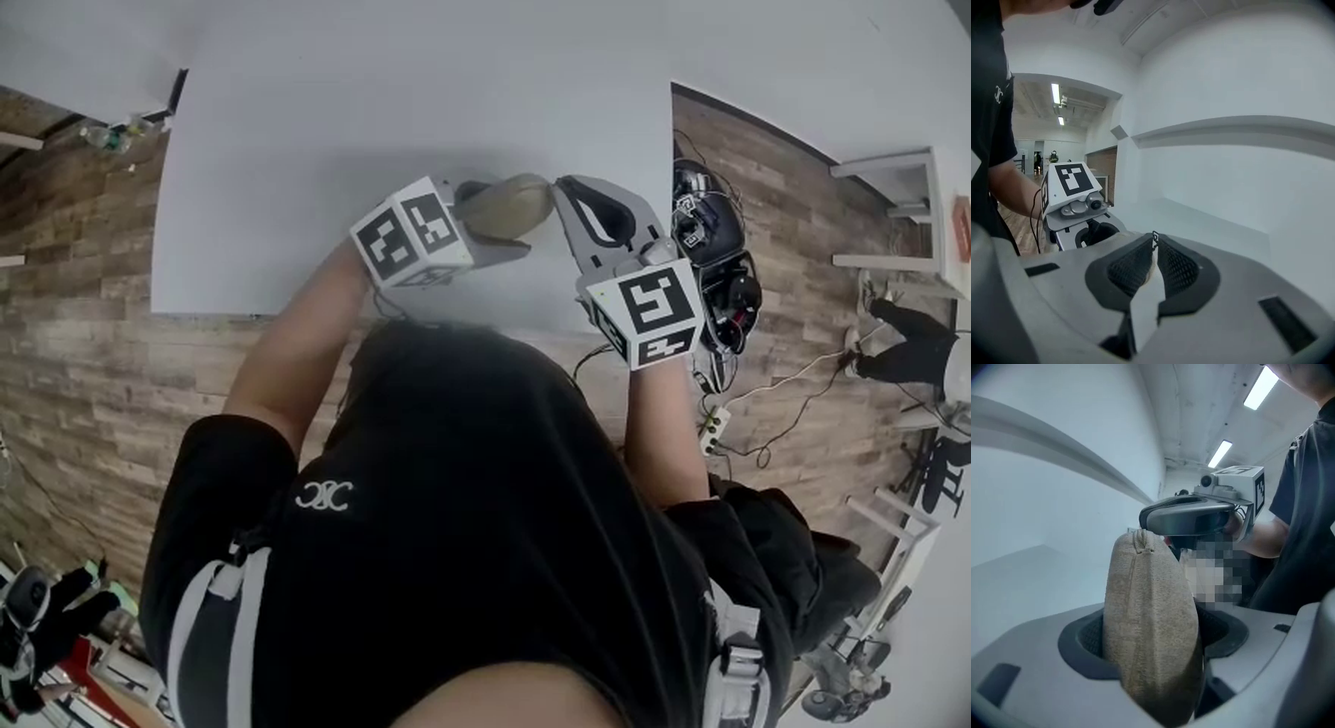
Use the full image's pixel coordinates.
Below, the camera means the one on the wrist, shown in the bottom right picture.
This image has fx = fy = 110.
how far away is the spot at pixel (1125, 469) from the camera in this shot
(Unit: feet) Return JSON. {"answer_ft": 4.0}
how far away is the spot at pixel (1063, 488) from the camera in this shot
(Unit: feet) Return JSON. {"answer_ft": 2.2}
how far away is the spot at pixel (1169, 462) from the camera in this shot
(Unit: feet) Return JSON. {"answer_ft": 12.0}
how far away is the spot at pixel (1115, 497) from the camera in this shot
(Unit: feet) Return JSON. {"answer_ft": 4.9}
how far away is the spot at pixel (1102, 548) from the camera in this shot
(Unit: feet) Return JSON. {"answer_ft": 4.7}
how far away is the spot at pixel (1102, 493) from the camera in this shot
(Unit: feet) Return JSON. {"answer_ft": 3.8}
